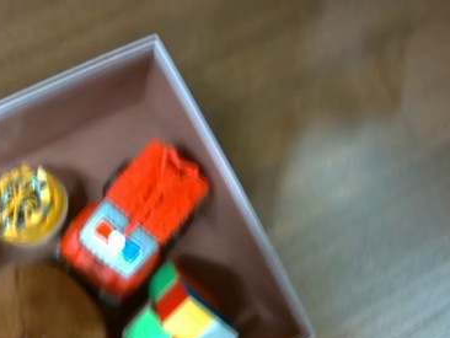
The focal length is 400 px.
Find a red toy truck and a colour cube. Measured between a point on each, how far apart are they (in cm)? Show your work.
Red toy truck: at (117, 235), depth ≈ 23.0 cm
Colour cube: at (180, 336), depth ≈ 24.1 cm
Offset in the image plane ≈ 7.1 cm
Depth offset = 24.1 − 23.0 = 1.1 cm
Straight-line distance = √(offset in the image plane² + depth offset²) = √(7.1² + 1.1²) = 7.2 cm
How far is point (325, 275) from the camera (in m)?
0.33
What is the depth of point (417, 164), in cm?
34.8
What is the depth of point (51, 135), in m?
0.28
